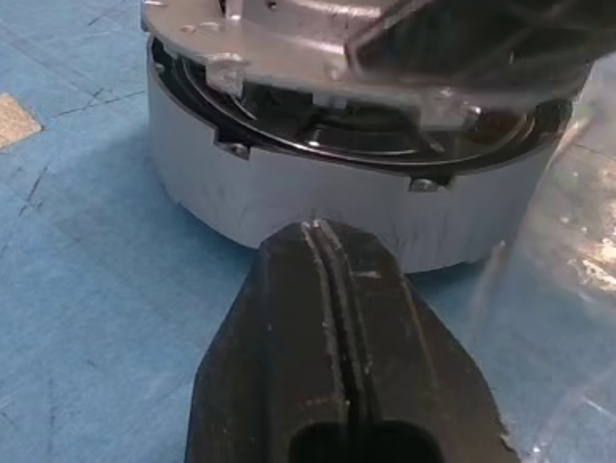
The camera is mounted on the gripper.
- If you stretched a string from point (x=532, y=213) straight to the motor housing at (x=327, y=189), how long would it be?
- About 0.072 meters
- Which is the more faraway one, point (x=323, y=192) or point (x=72, y=3)?
- Point (x=72, y=3)
- From the camera's point of view, which is nearer: point (x=562, y=47) or the motor housing at (x=327, y=189)?
- Point (x=562, y=47)
- I'd like the distance from the camera to point (x=96, y=117).
- About 0.172 meters
- What distance is point (x=538, y=80) from the camera at?
- About 0.100 meters
- Tell me the distance between point (x=323, y=192) and point (x=96, y=117).
- About 0.090 meters
- Looking at this photo, would you say point (x=420, y=356) is nearer to the camera than point (x=532, y=213)? Write 1 for yes and 0 for no.
- 1
